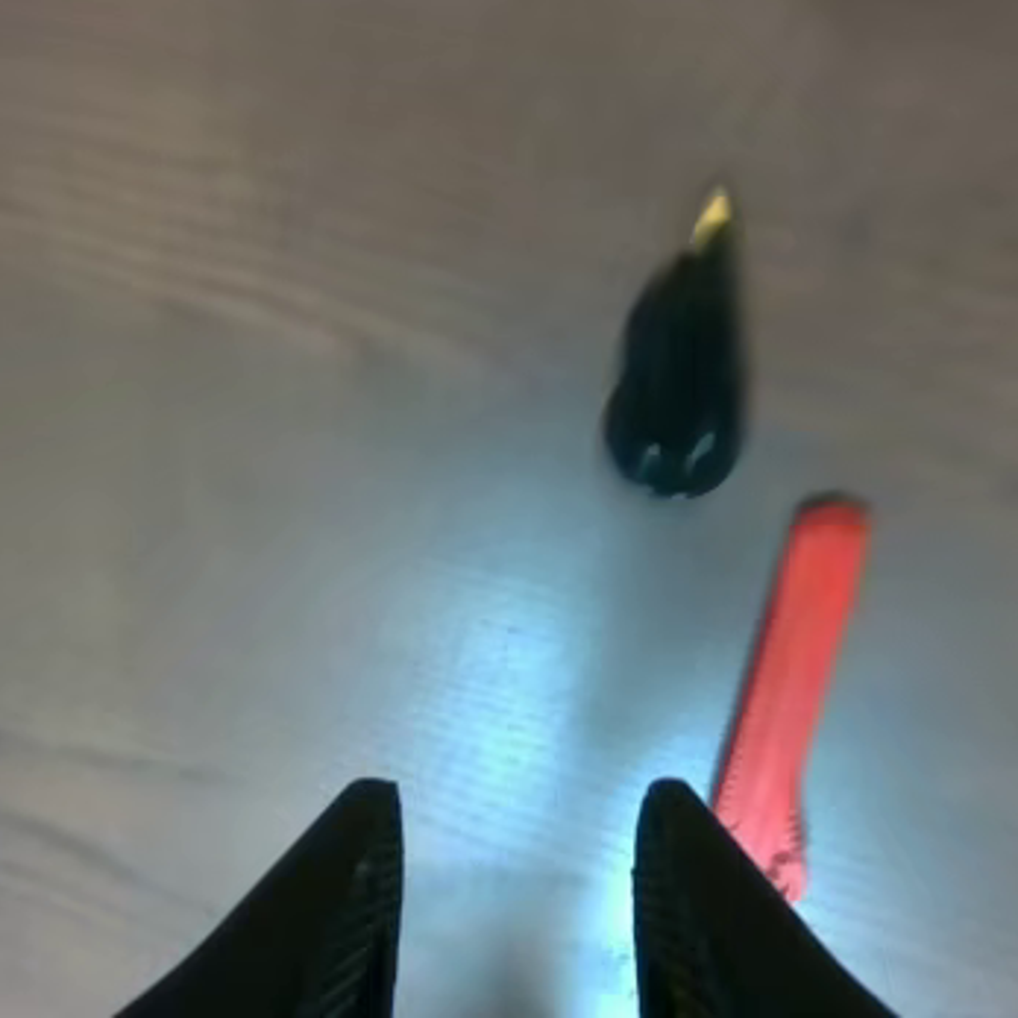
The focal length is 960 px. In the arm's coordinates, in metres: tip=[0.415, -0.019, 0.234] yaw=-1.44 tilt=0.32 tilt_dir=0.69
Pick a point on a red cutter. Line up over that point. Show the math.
Red cutter: pixel (811, 602)
Spot straight below the gripper: (628, 468)
Gap right in the picture: about 0.063 m
Gap up in the picture: about -0.046 m
Picture right, in the arm's axes = (cos(yaw), sin(yaw)) = (cos(-1.44), sin(-1.44)) = (0.130, -0.991)
Picture up, in the arm's axes = (-sin(yaw), cos(yaw)) = (0.991, 0.130)
Move = gap right * picture right + gap up * picture up = 0.063 * (0.130, -0.991) + (-0.046) * (0.991, 0.130) = (-0.037, -0.068) m
Goal = tip + move = (0.415, -0.019) + (-0.037, -0.068) = (0.378, -0.087) m
Distance to move = sqrt((-0.037)^2 + (-0.068)^2) = 0.077 m
Lined up already (within 0.02 m)? 0.077 >= 0.02, so no
